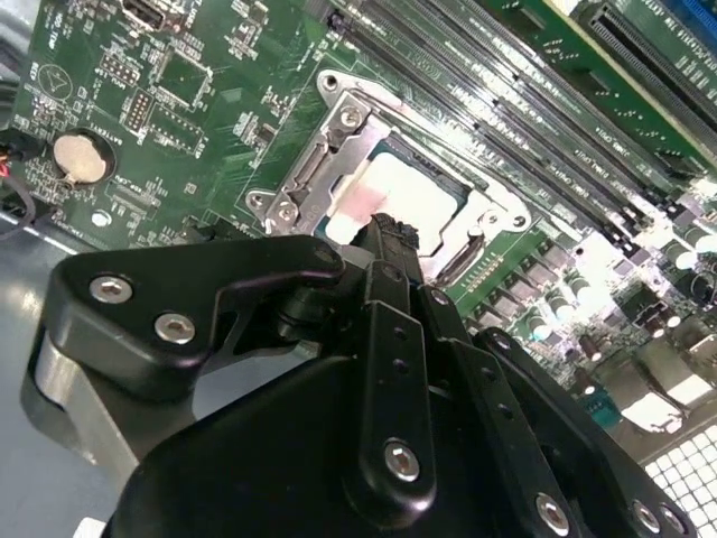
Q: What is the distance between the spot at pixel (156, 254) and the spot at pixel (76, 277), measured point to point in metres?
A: 0.015 m
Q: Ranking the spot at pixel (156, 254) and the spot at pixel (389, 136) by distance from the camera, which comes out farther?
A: the spot at pixel (389, 136)
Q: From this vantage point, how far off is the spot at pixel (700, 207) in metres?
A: 0.179 m
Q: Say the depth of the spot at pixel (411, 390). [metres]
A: 0.078 m
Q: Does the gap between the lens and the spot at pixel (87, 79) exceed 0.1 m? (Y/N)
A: Y
